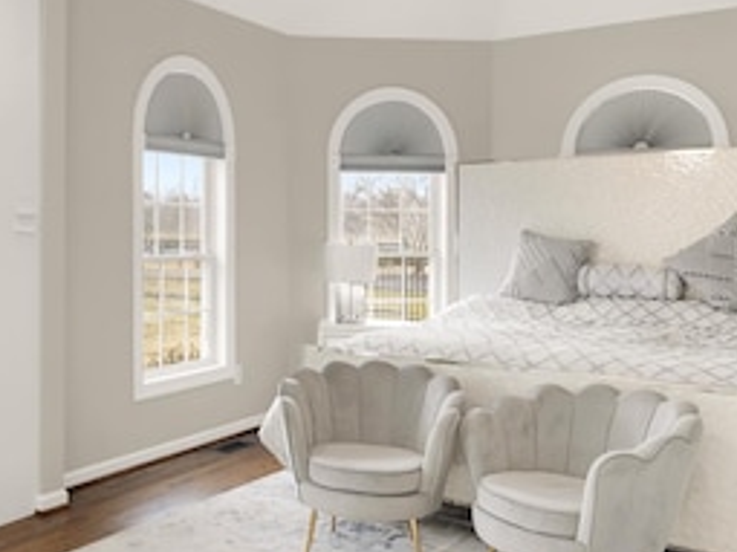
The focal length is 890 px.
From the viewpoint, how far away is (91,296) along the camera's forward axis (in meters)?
4.71

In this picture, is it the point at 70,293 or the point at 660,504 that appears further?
the point at 70,293

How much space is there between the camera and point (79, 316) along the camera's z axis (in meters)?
4.63

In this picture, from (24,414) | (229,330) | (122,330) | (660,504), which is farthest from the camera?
(229,330)

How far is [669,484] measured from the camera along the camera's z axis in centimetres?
344

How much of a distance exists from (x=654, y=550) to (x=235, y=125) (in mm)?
3551

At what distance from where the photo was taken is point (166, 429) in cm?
532

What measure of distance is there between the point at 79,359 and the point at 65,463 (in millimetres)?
551

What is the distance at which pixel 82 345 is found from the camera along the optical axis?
466 cm

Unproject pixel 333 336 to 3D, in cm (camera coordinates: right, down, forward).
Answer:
(-28, 43, 649)

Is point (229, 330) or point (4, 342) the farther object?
point (229, 330)

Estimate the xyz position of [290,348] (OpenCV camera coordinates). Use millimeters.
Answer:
(-583, 513, 6425)

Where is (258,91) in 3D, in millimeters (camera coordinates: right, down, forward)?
(-765, -1265, 6055)

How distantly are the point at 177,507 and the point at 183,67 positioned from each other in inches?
102

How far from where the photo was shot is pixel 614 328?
545 centimetres

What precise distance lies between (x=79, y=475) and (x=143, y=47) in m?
2.44

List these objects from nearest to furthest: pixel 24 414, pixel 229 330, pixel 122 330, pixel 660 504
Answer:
1. pixel 660 504
2. pixel 24 414
3. pixel 122 330
4. pixel 229 330

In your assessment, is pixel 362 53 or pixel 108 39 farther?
pixel 362 53

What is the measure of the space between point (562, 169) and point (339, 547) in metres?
3.45

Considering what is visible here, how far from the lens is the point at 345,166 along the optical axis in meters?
6.60

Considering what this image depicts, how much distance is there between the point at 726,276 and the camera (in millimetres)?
5927

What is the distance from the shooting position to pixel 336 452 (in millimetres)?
3957

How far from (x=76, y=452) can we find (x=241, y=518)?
1.05 m
